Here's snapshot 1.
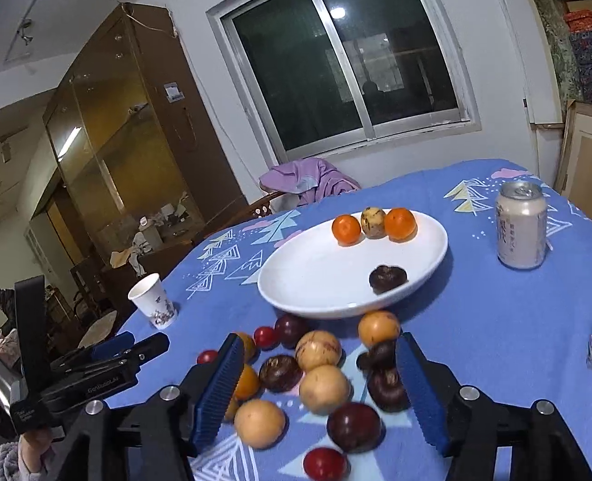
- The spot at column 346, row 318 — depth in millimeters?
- 307 millimetres.
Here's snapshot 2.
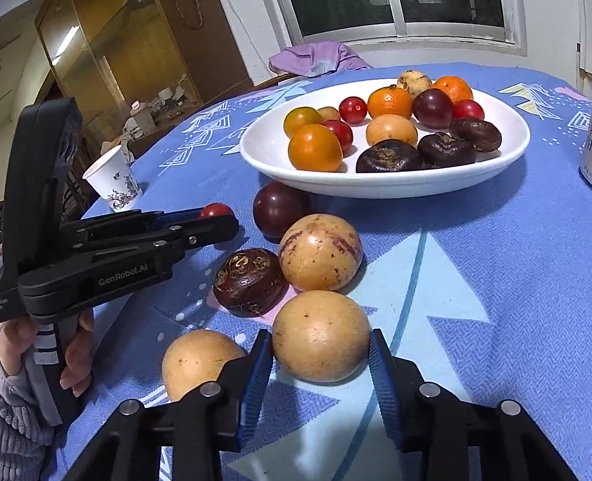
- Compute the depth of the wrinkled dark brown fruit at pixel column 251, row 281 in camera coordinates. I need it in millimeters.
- About 149 millimetres from the camera.
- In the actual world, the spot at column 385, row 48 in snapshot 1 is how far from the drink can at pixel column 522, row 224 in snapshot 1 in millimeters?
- Looks like 1393 millimetres.
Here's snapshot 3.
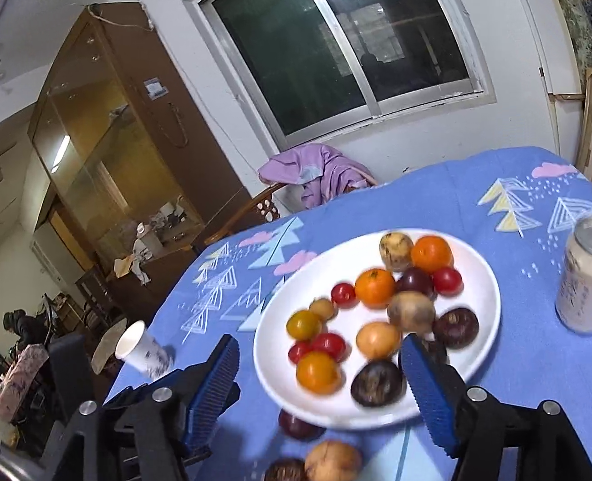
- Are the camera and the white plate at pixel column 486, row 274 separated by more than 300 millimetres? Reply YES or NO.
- NO.
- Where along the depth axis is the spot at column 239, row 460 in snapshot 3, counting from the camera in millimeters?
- 215 millimetres.
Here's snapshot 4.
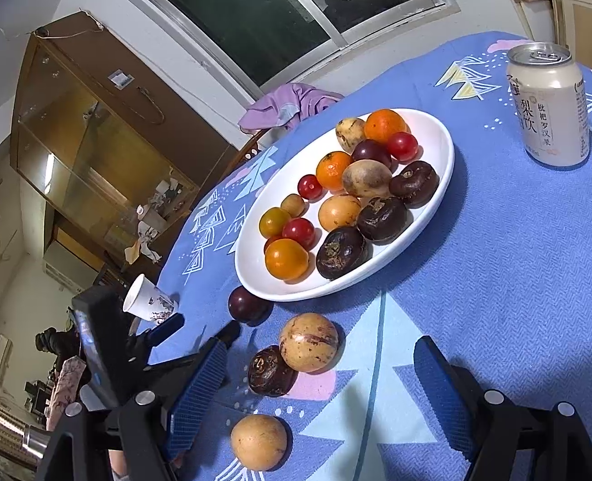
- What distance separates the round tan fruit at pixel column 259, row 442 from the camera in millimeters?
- It's 156 millimetres away.
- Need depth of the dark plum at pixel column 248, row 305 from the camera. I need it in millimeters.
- Roughly 265 millimetres.
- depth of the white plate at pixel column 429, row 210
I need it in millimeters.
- Roughly 168 millimetres from the viewpoint.
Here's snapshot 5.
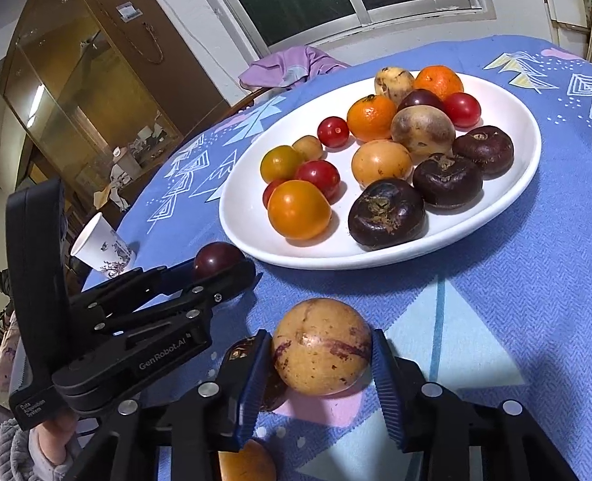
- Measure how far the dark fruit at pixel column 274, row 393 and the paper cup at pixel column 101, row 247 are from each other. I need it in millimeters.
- Straight line: 312 millimetres.
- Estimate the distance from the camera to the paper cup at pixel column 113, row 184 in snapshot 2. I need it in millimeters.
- The camera is 324 millimetres from the paper cup at pixel column 113, row 184 in snapshot 2.
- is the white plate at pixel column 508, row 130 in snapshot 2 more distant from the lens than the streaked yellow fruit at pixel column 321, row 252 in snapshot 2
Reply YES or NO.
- YES.
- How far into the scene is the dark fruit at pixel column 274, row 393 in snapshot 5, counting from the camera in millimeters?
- Around 125 millimetres.
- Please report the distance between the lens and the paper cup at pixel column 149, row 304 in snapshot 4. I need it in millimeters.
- Estimated at 407 millimetres.
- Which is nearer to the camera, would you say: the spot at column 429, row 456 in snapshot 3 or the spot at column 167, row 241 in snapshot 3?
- That's the spot at column 429, row 456 in snapshot 3.
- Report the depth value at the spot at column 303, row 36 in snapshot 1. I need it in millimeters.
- 1262 millimetres, roughly.
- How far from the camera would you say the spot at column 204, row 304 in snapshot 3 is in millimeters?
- Somewhere near 513 millimetres.
